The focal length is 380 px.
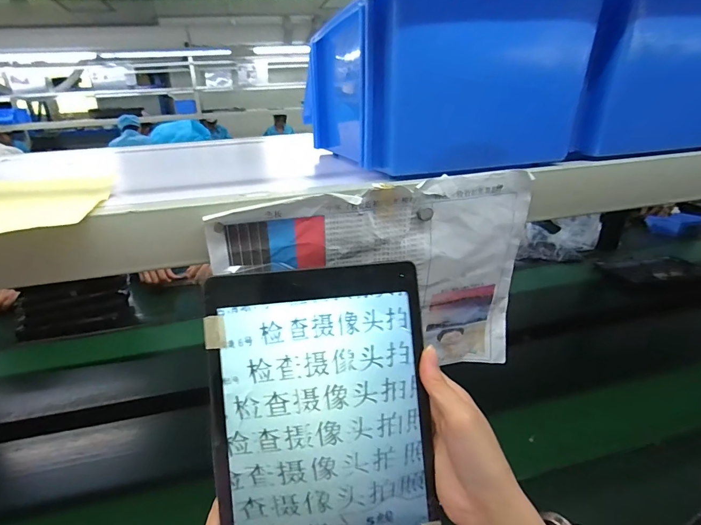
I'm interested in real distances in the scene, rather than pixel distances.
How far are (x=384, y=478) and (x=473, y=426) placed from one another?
0.269 ft

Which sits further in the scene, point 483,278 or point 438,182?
point 483,278

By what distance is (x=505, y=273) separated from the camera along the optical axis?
40.4 cm

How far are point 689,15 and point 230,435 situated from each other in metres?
0.494

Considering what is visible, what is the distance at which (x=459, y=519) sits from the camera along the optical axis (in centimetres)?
27.1

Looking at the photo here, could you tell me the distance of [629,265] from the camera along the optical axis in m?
1.344

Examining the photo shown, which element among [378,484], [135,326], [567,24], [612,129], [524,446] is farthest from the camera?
[135,326]

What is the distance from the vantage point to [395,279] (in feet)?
1.001

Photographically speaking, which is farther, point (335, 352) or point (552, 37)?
point (552, 37)

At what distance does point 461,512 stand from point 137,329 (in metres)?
1.000

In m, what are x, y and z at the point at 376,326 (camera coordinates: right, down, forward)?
(0.019, 0.052, 0.298)

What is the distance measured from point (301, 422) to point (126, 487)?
0.488 m

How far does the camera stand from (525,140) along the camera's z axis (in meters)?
0.378

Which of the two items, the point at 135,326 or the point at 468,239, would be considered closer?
the point at 468,239

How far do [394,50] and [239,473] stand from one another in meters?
0.342

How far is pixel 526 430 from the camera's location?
698mm

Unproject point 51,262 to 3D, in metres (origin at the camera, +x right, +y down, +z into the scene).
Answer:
(-0.215, 0.000, 0.249)

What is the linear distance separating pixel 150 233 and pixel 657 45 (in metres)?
0.449

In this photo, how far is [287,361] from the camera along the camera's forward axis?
0.922ft

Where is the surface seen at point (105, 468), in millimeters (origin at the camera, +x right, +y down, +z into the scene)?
(-399, 337, 562)

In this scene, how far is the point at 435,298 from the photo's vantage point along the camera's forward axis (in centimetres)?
38.3

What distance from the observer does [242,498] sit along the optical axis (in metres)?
0.263

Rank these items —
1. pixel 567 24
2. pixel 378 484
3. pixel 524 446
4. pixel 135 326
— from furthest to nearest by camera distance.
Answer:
pixel 135 326
pixel 524 446
pixel 567 24
pixel 378 484
